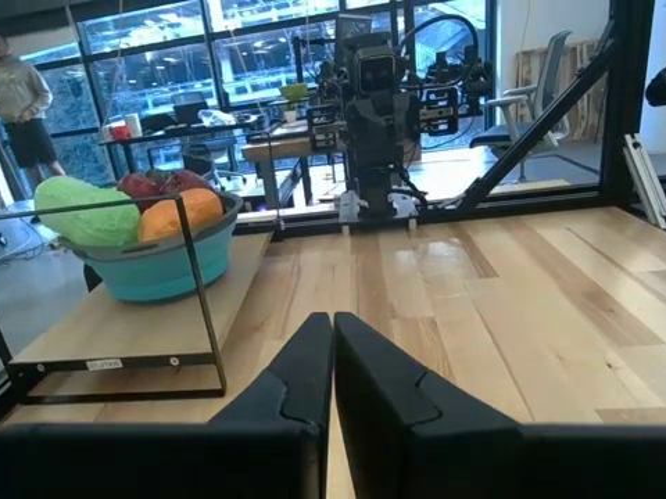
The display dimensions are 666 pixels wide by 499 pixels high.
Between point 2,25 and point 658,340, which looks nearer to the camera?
point 658,340

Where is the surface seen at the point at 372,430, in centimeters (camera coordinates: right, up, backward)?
(0.6, -2.9, -7.2)

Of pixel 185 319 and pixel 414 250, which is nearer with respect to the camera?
pixel 185 319

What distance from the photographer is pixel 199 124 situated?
14.044 feet

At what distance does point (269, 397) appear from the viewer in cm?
6.3

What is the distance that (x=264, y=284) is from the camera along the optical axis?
23.39 inches

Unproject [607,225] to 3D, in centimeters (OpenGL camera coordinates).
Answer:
(38.1, 3.4, -65.7)

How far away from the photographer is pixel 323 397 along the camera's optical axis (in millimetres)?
65

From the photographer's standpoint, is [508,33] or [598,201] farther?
[508,33]

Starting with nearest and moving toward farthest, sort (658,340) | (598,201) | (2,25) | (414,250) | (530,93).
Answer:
1. (658,340)
2. (414,250)
3. (598,201)
4. (530,93)
5. (2,25)

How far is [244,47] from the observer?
4.114m

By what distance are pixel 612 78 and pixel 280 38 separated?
3.920 metres

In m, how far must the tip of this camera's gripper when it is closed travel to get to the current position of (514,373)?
0.315

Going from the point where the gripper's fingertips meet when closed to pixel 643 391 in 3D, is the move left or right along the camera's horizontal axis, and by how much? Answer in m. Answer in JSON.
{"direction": "right", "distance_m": 0.225}

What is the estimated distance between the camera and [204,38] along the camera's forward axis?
4.074 metres

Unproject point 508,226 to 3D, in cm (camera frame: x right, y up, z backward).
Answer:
(26.3, 3.4, -70.1)

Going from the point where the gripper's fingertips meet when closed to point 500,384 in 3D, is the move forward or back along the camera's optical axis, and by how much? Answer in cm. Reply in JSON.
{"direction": "forward", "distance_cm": 25.6}

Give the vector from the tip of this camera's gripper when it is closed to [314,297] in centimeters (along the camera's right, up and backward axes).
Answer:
(-2.5, -3.8, -43.6)

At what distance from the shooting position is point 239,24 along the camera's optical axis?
405.1 cm

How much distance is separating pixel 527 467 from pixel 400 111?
21.27 inches

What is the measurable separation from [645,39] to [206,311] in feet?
2.226

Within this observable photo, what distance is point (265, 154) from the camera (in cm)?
206.9

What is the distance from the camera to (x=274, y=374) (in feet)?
0.231

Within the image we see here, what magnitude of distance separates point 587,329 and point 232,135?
422.4cm

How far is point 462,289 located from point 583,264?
151mm

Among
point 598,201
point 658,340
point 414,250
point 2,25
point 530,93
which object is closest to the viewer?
point 658,340

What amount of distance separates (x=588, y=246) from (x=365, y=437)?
0.612m
